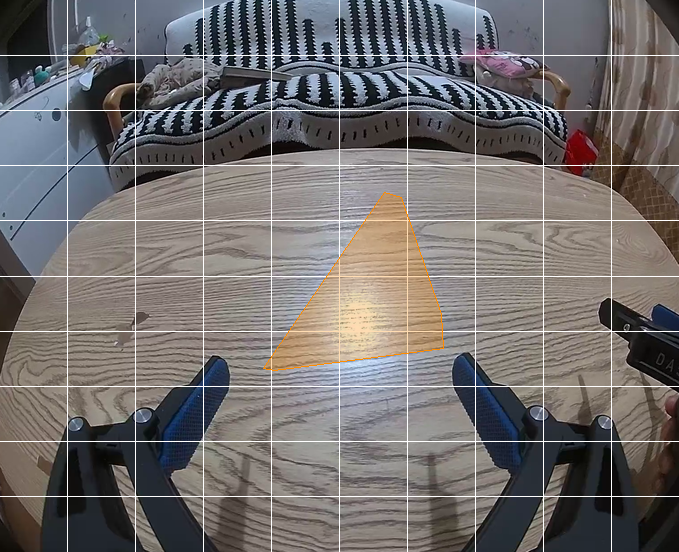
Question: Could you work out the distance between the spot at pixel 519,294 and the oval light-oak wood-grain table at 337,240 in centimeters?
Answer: 17.3 centimeters

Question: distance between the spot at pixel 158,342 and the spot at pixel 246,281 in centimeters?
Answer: 9.2 centimeters

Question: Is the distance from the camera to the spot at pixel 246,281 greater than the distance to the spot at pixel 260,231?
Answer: no

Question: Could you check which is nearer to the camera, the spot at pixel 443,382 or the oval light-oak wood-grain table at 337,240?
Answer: the spot at pixel 443,382

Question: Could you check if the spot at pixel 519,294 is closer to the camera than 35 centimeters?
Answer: yes

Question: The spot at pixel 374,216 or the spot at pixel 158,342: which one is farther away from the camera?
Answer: the spot at pixel 374,216

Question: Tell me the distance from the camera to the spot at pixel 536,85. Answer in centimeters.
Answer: 73.9 centimeters

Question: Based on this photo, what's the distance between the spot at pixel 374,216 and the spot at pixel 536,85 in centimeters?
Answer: 120.5 centimeters

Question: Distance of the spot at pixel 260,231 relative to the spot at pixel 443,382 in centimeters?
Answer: 21.2 centimeters

